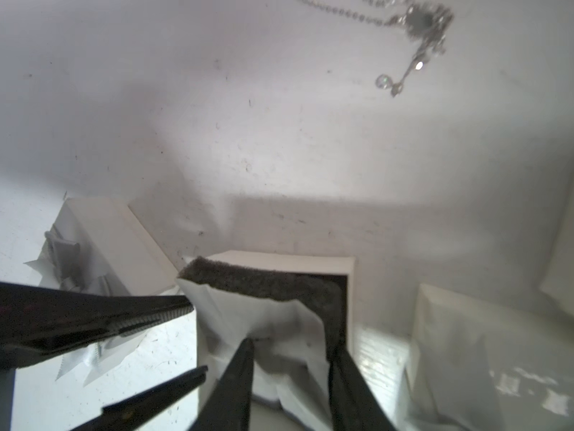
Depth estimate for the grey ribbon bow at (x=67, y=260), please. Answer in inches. About 5.2 inches.
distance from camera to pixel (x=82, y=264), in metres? About 0.135 metres.
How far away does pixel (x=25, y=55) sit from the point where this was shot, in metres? About 0.208 metres.
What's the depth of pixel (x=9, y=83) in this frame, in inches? About 8.6 inches.
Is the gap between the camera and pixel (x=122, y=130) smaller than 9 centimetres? No.
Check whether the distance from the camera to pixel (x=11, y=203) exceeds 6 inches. Yes.
